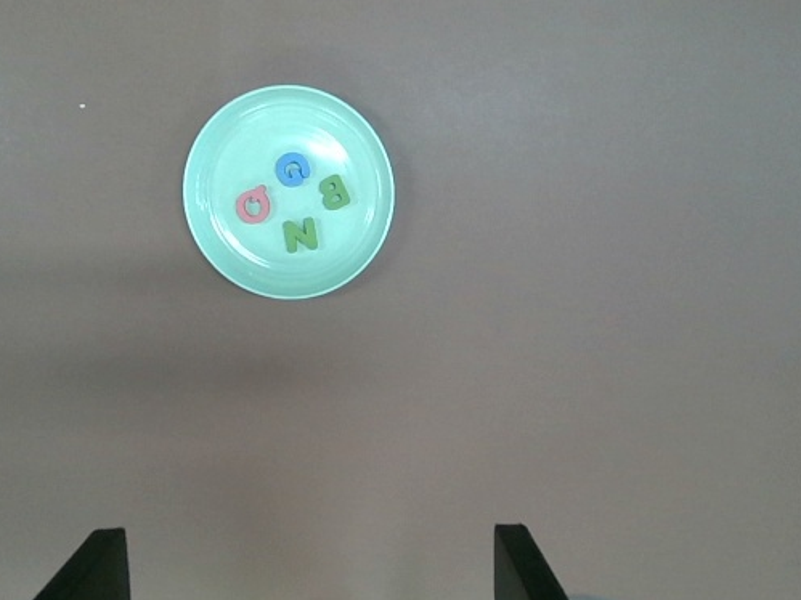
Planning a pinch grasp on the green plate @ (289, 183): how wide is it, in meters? 0.196
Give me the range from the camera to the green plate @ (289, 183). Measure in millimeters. 598
